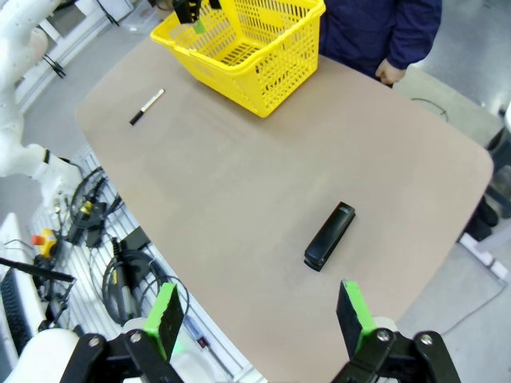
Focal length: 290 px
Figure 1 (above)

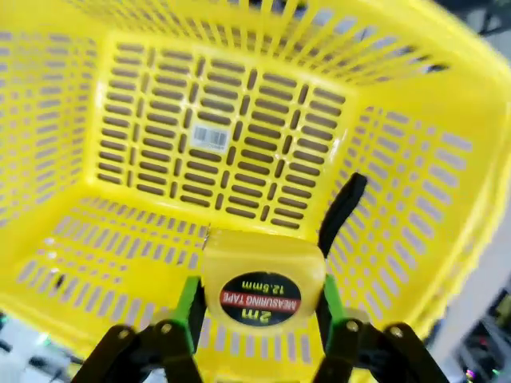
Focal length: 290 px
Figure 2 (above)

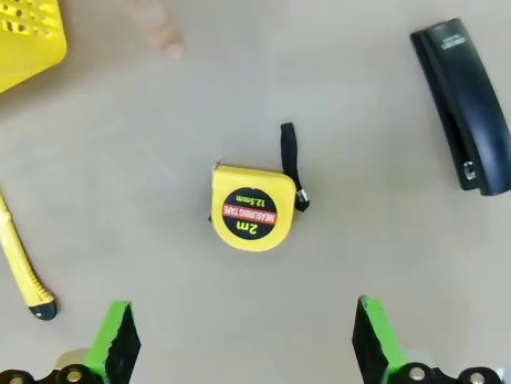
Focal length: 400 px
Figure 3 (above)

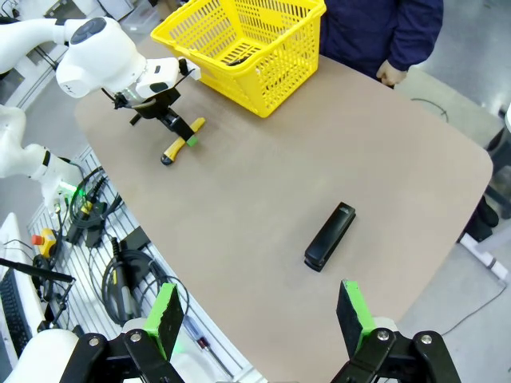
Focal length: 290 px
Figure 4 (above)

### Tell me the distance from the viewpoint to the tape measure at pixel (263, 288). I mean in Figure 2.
~4.6 inches

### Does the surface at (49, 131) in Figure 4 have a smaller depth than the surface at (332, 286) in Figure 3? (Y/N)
N

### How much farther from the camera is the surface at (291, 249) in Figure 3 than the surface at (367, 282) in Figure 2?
3.9 inches

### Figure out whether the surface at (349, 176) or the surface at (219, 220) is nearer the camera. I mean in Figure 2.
The surface at (349, 176)

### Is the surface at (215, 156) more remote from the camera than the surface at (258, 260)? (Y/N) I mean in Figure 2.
Y

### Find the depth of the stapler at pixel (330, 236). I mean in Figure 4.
~17.3 inches

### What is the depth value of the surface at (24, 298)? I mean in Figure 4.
~26.4 inches

